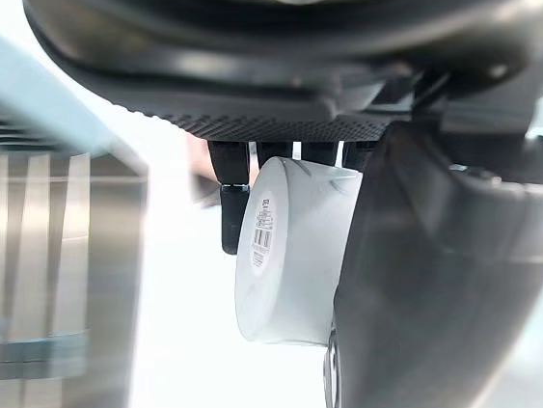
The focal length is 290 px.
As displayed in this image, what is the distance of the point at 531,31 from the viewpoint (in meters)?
0.04

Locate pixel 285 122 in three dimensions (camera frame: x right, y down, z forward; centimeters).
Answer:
(0.4, -1.9, 7.0)

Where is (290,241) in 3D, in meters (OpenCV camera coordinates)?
(0.005, 0.010, 0.077)

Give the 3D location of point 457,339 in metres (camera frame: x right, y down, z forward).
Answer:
(0.033, 0.024, 0.048)

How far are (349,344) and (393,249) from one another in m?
0.03

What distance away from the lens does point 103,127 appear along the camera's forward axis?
23.9cm

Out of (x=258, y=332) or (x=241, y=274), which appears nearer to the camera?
(x=258, y=332)

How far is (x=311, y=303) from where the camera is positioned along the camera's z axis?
0.250ft

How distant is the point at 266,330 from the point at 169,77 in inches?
2.63

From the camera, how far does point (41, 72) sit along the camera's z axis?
0.17 metres

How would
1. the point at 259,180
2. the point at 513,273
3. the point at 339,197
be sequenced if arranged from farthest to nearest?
the point at 259,180 → the point at 339,197 → the point at 513,273

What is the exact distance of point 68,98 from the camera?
0.653 feet

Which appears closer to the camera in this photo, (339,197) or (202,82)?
(202,82)

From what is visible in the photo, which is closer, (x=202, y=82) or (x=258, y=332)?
(x=202, y=82)

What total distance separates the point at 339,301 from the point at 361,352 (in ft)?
0.04

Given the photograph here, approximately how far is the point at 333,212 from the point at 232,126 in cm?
3.5

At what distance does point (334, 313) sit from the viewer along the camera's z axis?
0.07 meters

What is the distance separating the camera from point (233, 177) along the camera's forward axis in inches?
5.50

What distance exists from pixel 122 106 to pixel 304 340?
0.07m

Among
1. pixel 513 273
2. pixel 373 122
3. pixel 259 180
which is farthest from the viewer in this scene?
pixel 259 180

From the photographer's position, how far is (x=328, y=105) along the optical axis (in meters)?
0.06

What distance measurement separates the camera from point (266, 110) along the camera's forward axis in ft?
0.20
